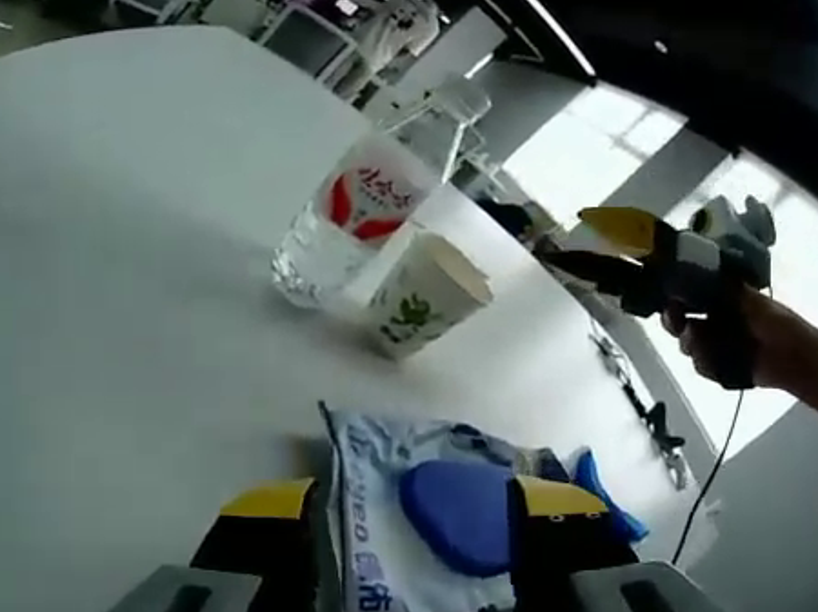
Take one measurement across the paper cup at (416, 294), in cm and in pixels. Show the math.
True span ≈ 5.8 cm
Edges: (390, 269), (450, 328)
Apparent span = √((450 - 390)² + (328 - 269)²) = 84 px
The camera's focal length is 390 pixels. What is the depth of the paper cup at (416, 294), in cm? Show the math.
Distance from the camera = focal length · true span / apparent span = 390 · 5.8 / 84 = 26.9 cm
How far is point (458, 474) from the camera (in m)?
0.213
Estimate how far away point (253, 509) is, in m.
0.083
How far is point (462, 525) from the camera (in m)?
0.182
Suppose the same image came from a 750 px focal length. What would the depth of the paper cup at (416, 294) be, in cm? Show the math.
Distance from the camera = focal length · true span / apparent span = 750 · 5.8 / 84 = 51.8 cm
